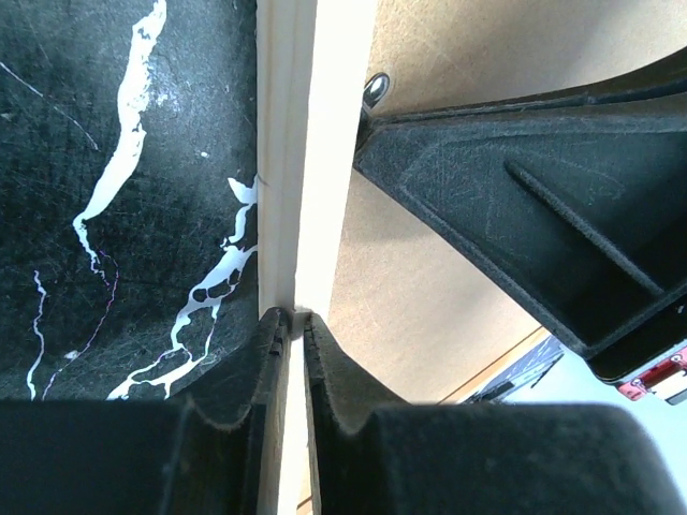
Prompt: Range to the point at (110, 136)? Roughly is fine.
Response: 9 centimetres

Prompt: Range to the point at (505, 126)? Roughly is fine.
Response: 11 centimetres

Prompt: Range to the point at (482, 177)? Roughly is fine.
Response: 11 centimetres

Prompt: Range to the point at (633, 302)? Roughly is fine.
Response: 12 centimetres

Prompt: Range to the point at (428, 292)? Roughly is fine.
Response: 23 centimetres

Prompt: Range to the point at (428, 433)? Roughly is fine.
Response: 3 centimetres

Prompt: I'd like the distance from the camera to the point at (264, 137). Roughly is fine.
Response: 11 centimetres

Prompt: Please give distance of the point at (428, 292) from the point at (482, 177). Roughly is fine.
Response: 13 centimetres

